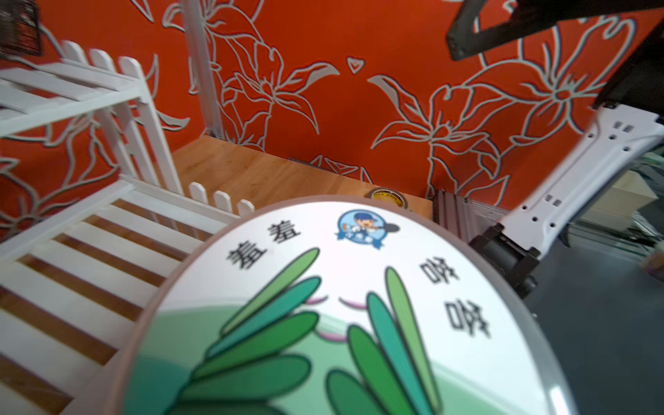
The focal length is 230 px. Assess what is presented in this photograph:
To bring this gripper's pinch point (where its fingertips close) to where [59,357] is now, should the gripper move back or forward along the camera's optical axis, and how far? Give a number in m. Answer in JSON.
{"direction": "forward", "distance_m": 0.089}

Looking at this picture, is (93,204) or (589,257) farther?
(589,257)

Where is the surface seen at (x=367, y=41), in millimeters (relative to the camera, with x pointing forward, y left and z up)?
(526, -72, 337)

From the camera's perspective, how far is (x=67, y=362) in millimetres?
183

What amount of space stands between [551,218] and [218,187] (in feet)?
2.051

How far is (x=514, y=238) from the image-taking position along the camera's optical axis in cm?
33.4

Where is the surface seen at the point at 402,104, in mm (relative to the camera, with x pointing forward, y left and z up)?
(571, -163, 222)

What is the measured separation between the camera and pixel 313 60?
585 mm

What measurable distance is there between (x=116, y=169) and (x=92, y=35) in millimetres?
252

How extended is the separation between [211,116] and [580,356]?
39.59 inches

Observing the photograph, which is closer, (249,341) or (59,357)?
(249,341)

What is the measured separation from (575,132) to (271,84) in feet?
2.398

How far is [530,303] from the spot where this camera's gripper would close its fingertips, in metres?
0.493

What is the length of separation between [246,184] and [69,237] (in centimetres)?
33.2

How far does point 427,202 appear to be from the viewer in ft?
1.994

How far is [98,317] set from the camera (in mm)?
208

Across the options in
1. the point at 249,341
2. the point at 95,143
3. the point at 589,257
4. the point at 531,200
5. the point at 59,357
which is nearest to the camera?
the point at 249,341

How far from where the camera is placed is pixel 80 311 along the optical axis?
211 mm

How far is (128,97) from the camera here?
226 mm

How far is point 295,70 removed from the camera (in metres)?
0.612

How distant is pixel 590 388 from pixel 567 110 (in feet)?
1.525

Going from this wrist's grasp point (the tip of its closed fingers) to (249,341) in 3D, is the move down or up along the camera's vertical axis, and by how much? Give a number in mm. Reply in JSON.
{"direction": "up", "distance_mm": 18}

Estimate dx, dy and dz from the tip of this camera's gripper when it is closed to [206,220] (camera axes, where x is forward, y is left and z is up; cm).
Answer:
(20.8, 16.8, 2.6)

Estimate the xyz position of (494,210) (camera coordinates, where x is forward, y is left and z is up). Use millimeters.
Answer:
(619, -423, -25)

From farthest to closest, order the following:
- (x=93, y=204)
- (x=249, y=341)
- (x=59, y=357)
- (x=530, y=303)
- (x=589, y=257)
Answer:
(x=589, y=257) > (x=530, y=303) > (x=93, y=204) > (x=59, y=357) > (x=249, y=341)

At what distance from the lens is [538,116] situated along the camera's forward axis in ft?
1.637

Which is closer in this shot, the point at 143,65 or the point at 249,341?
the point at 249,341
